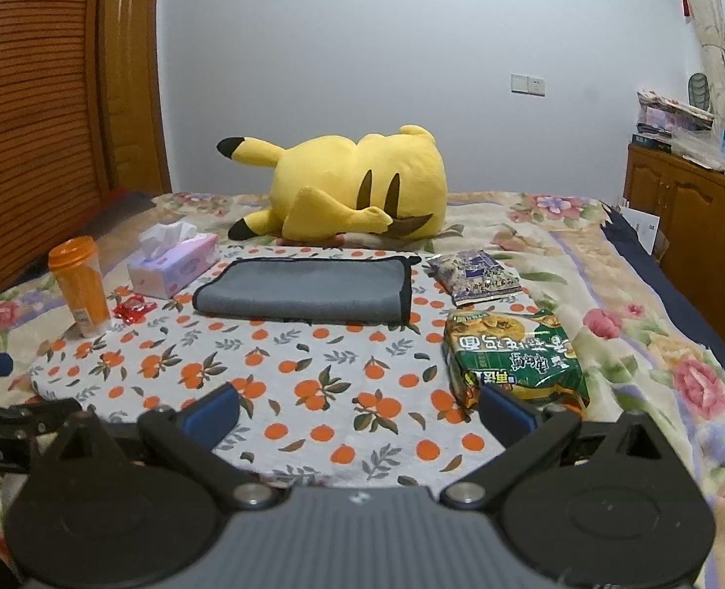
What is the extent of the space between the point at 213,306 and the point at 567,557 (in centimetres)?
49.8

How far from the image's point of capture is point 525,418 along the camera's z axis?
0.297 ft

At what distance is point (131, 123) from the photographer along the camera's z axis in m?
1.497

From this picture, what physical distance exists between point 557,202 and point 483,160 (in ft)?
2.593

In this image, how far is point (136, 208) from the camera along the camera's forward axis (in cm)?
91.7

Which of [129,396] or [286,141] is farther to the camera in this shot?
[286,141]

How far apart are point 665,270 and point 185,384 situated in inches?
67.24

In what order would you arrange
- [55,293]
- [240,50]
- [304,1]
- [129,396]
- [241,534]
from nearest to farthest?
[241,534] < [129,396] < [55,293] < [304,1] < [240,50]

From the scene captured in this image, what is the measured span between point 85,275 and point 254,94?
1622 mm

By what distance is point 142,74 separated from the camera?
57.63 inches

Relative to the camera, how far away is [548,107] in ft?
4.676

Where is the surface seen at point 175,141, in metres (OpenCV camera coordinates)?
(-1.110, -0.915, 1.818)

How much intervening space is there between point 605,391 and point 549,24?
1.790 meters

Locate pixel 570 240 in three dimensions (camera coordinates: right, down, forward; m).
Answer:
(0.496, -0.131, 0.761)

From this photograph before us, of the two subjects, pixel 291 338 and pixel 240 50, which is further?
pixel 240 50

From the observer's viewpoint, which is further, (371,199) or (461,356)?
(371,199)

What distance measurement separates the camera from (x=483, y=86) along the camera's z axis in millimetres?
1453

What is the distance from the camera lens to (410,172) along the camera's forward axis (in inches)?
26.82

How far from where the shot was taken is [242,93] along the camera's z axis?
5.374ft

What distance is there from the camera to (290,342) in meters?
0.426

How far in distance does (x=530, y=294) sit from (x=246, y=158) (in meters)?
0.645

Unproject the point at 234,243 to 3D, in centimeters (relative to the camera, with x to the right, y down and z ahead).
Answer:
(-29.5, -11.9, 79.9)

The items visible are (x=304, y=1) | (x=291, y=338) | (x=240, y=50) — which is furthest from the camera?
(x=240, y=50)
